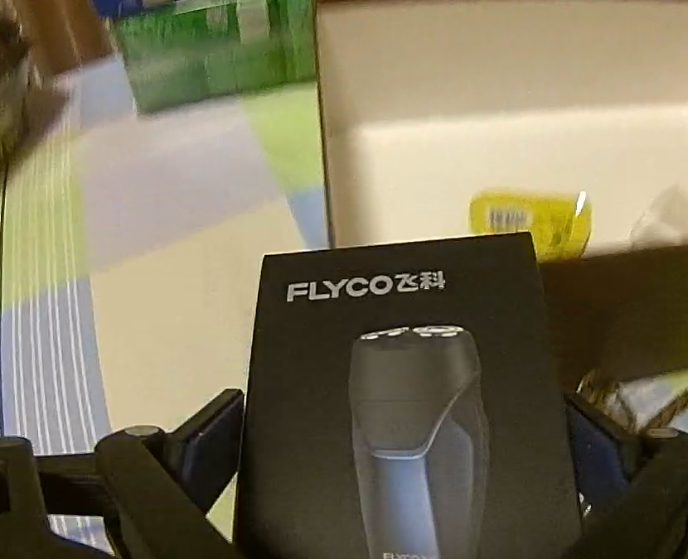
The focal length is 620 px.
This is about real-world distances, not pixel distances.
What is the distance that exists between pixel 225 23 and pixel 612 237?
1.068 ft

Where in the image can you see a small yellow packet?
(532,219)

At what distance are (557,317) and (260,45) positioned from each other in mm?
336

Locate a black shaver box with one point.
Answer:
(408, 405)

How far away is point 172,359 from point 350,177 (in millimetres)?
175

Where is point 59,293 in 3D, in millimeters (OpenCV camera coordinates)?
(-191, 11, 384)

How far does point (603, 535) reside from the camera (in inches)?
2.64

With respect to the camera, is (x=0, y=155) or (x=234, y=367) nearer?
(x=234, y=367)

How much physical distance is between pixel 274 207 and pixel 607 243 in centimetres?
22.3

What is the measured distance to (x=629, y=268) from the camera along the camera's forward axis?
8.97 inches

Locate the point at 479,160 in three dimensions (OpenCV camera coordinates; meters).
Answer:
(0.097, -0.086, 0.432)

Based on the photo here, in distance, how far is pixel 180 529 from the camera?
0.239 ft

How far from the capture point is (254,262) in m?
0.390

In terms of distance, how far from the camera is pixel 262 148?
45.8 cm

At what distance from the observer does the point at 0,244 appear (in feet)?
1.367

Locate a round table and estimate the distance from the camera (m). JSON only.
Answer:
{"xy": [151, 256], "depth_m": 0.399}

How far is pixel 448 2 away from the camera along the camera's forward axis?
1.250 feet

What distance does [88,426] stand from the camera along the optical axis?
1.063 feet

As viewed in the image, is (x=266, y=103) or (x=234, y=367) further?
(x=266, y=103)

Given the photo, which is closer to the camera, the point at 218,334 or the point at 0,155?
the point at 218,334
